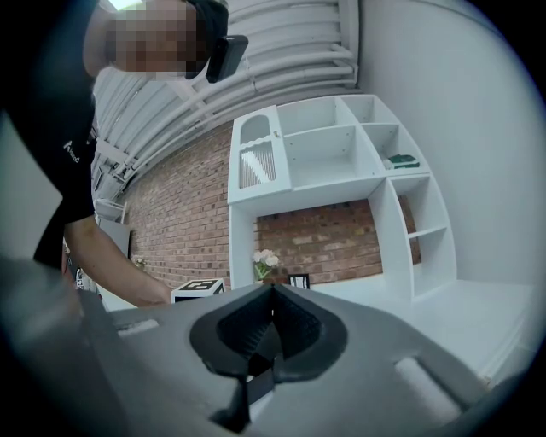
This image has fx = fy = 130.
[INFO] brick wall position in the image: <170, 230>
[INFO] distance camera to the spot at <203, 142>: 54 inches
